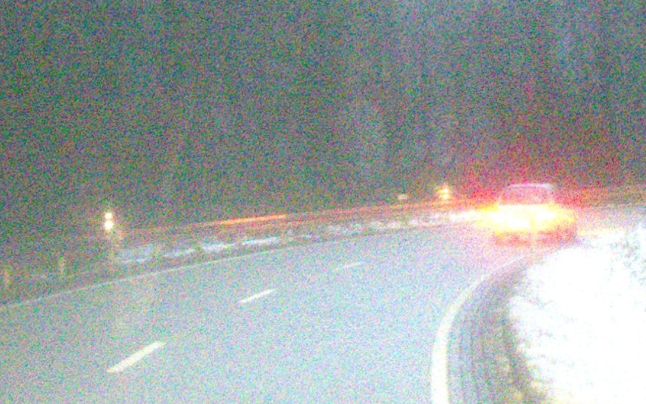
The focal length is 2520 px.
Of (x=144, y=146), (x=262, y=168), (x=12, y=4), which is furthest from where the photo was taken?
(x=262, y=168)

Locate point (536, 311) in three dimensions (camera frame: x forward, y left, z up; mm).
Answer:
(28907, -2444, -1240)

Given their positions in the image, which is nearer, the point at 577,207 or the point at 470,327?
the point at 470,327

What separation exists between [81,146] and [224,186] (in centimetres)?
990

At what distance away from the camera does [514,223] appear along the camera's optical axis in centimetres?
5919

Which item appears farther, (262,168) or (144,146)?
(262,168)

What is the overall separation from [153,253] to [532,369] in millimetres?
23092

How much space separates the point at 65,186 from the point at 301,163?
1924 cm

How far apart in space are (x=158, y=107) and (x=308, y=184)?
29.2 ft

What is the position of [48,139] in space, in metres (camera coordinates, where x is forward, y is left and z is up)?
(50.76, 5.55, 1.26)

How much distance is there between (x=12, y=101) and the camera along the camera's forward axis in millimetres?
50520

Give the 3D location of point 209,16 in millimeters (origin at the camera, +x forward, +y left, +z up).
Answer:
(66446, 3000, 4860)

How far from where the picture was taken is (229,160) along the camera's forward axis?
7131 centimetres

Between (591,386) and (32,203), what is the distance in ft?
111

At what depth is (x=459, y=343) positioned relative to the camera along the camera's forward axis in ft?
83.2

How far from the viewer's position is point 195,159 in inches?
2539

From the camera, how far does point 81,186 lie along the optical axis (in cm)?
5533

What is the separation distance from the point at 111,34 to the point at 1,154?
11.5 m

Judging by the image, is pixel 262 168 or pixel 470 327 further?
pixel 262 168

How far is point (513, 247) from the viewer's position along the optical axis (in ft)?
195

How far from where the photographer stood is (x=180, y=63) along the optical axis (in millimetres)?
66291

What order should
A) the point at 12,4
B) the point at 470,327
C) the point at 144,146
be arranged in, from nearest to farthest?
the point at 470,327 → the point at 12,4 → the point at 144,146

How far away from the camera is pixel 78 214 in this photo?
55.3 m
